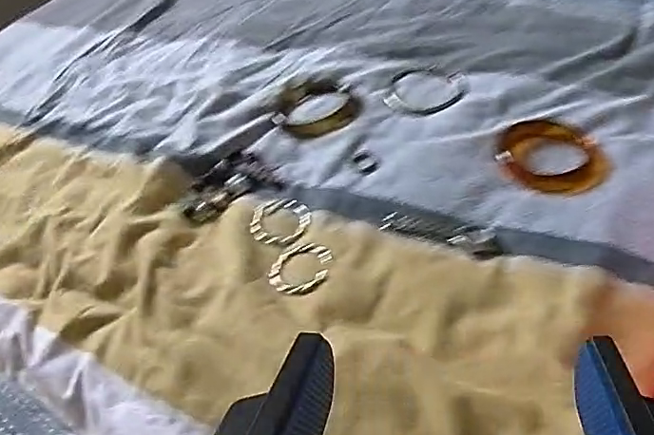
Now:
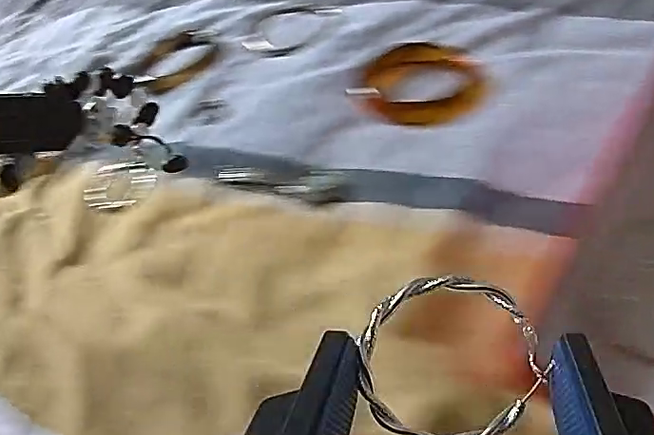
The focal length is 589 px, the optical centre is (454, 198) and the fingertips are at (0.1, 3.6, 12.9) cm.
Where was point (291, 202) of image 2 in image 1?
[456, 251]
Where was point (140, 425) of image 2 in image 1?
out of view
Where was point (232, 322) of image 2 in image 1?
[419, 351]
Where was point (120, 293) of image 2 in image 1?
[305, 320]
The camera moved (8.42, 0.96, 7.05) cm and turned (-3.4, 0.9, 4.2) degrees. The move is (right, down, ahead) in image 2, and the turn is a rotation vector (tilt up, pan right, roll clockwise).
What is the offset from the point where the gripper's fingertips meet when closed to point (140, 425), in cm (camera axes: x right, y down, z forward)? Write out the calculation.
Same point in image 1: out of view, so can't triangulate
Depth ~ 21.7 cm
Right of the camera ~ -13.8 cm
Down from the camera ~ 10.0 cm
Offset = (right, down, depth) - fingertips = (-13.8, 10.0, 21.7) - (0.1, 3.6, 12.9) = (-13.9, 6.4, 8.8) cm
Between the fingers? no
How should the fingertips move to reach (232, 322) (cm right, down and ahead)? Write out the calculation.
Same point in image 1: (419, 351)
Lens distortion: too large to triangulate
Depth ~ 25.2 cm
Right of the camera ~ -10.2 cm
Down from the camera ~ 5.7 cm
Offset = (right, down, depth) - fingertips = (-10.2, 5.7, 25.2) - (0.1, 3.6, 12.9) = (-10.3, 2.1, 12.3) cm
Between the fingers? no
